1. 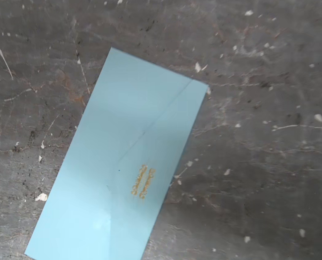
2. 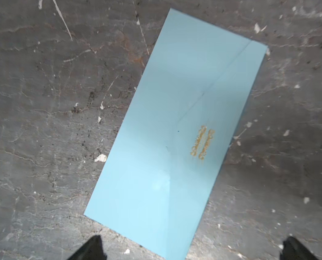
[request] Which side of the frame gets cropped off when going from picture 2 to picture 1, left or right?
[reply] left
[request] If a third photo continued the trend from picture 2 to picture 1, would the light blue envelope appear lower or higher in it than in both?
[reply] lower
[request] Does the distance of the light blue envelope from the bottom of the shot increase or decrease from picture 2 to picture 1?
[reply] decrease
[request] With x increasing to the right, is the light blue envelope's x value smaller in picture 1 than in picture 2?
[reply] yes
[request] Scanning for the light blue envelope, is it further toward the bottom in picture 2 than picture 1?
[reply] no
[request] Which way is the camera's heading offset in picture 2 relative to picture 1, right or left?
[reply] left
